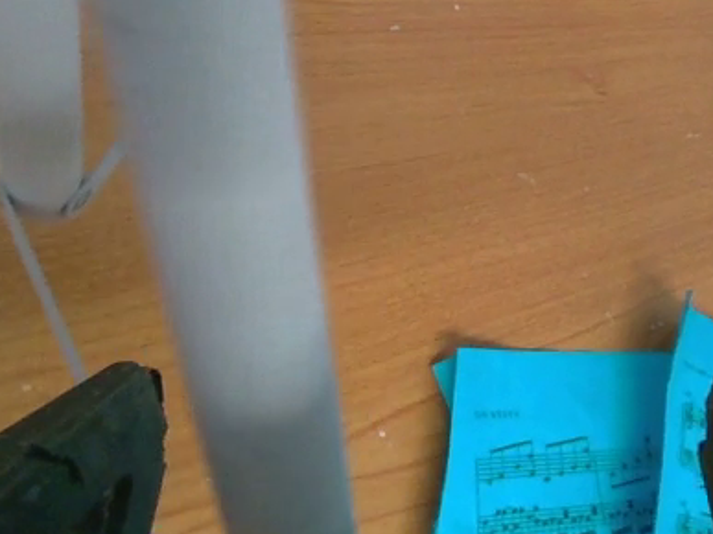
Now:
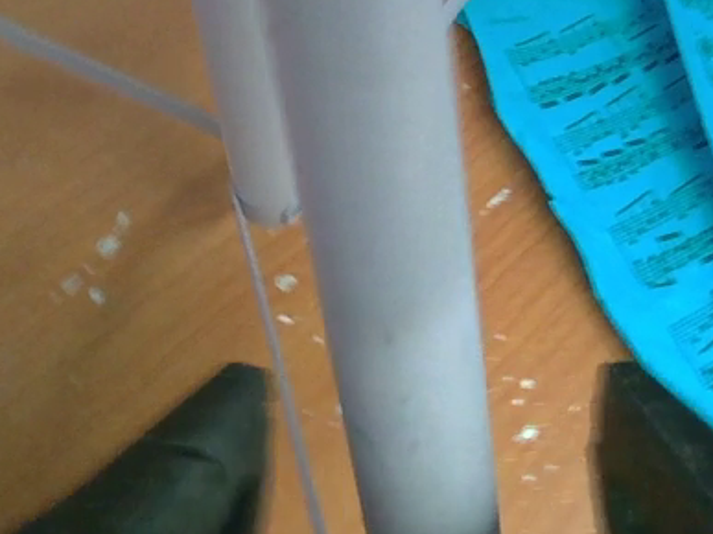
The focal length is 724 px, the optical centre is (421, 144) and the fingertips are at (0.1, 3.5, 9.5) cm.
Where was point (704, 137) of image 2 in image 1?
out of view
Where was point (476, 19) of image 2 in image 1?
[461, 400]
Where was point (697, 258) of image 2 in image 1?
out of view
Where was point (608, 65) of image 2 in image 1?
[578, 512]
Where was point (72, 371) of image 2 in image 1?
out of view
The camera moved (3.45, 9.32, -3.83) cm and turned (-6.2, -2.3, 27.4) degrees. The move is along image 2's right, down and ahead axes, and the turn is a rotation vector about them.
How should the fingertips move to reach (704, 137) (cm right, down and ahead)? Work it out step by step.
In image 1: out of view, so can't triangulate
Estimated depth ≈ 28.6 cm
Right of the camera = (x − centre x) × depth / focal length = (704 − 421) × 28.6 / 724 = 11.2 cm
Down from the camera = (y − centre y) × depth / focal length = (137 − 144) × 28.6 / 724 = -0.3 cm
Offset = (right, down, depth) − fingertips = (11.2, -0.3, 28.6) − (0.1, 3.5, 9.5) = (11.1, -3.8, 19.1) cm
Is that point where the fingertips would close? no
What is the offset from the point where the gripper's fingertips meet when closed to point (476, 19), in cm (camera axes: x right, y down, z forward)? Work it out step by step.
In image 1: (461, 400)
Lens distortion: small
Without the rotation = (461, 400) rotated by (6.2, 2.3, -27.4) degrees = (580, 267)
Disparity in y = 267 − 19 = 248 px
Pixels from centre = 267 − 144 = 123 px
Depth = (focal length × move down − pixels from centre × move ahead) / disparity = (724 × 9.32 − 123 × (-3.83)) / 248 = (6747.68 − (-471.09)) / 248 = 7218.77 / 248 = 29.1 cm
Right of the camera = (x − centre x) × depth / focal length = (476 − 421) × 29.1 / 724 = 2.2 cm
Down from the camera = (y − centre y) × depth / focal length = (19 − 144) × 29.1 / 724 = -5.0 cm
Offset = (right, down, depth) − fingertips = (2.2, -5.0, 29.1) − (0.1, 3.5, 9.5) = (2.1, -8.5, 19.6) cm
Is that point where the fingertips would close? no
